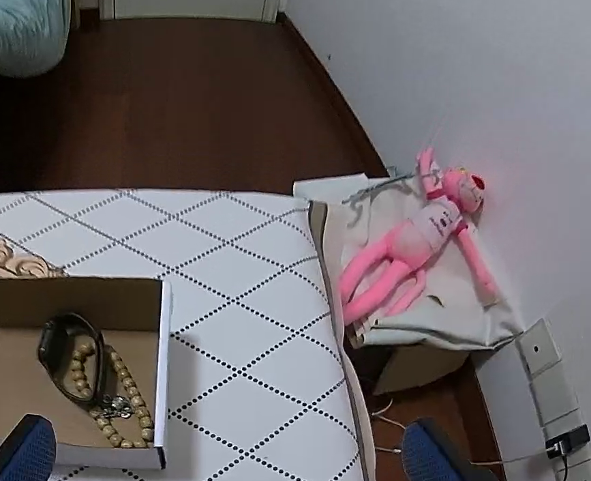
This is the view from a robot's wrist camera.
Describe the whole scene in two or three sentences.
A table covered with a white cloth in a dotted diamond pattern holds an open box with a black wristband and a string of beads inside. Beyond the table, a long-limbed pink plush toy lies on a pale cloth next to a plain wall. The floor is dark brown, and a black plug sits in a wall socket at the lower right.
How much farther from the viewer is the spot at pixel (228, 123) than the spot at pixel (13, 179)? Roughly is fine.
345 millimeters
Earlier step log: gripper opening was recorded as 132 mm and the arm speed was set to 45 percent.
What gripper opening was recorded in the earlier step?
The recorded gripper opening was 132 mm.
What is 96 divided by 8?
96 divided by 8 is 12.
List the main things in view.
Open box, black wristband, beads, patterned tablecloth, pink plush toy, pale cloth, wall sockets, black plug, cable
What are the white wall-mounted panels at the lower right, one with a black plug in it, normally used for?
Supplying electrical power
